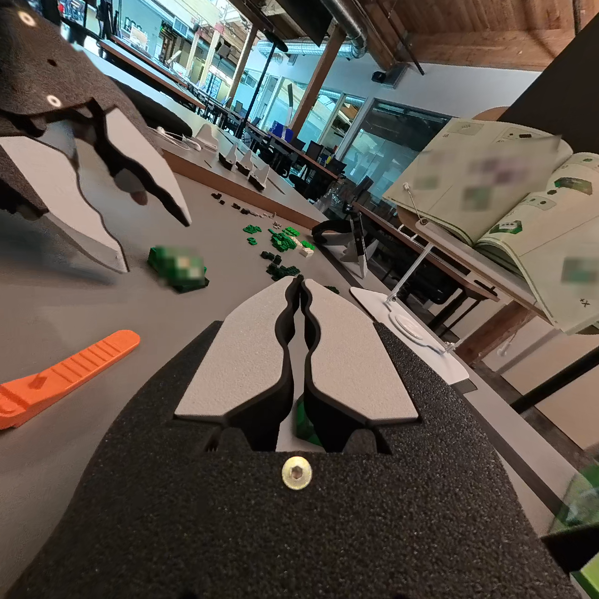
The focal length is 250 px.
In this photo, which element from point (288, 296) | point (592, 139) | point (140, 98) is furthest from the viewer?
point (140, 98)

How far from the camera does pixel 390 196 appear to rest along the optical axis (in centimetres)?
46.8

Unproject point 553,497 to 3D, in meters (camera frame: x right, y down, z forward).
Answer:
(0.287, 0.224, 0.284)

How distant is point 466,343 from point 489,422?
86.75 inches

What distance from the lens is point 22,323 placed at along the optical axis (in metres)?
0.140

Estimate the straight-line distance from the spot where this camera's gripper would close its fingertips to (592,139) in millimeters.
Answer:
484

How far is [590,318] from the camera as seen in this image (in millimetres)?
295

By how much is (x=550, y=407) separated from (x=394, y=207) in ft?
12.041

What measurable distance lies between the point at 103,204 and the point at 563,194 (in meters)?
0.547

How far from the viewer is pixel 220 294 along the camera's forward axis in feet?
0.845

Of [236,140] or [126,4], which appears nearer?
[236,140]

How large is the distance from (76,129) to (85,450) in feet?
0.694

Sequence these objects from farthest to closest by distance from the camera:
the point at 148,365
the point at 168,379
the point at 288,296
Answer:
the point at 148,365, the point at 288,296, the point at 168,379

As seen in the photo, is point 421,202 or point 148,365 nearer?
point 148,365

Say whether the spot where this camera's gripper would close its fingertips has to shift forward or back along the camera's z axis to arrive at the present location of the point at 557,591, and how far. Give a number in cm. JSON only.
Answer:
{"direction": "back", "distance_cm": 10.4}

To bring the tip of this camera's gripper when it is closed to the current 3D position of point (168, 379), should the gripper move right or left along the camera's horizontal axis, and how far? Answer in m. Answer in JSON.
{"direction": "left", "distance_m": 0.038}

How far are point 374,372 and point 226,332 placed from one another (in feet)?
0.169

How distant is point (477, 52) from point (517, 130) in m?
5.150

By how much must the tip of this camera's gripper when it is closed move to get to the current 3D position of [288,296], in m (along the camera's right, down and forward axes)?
(-0.005, 0.008, -0.032)

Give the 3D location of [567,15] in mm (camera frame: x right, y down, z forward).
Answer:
(2956, -3128, 2767)

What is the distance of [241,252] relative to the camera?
0.361 metres

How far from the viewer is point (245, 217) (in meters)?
0.494

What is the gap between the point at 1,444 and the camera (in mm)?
102

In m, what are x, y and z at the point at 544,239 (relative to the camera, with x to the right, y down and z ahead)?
(0.297, -0.073, 0.305)

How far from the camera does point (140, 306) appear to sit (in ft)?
0.631

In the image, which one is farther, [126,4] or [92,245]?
[126,4]

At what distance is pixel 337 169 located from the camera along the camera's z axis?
3.710 metres
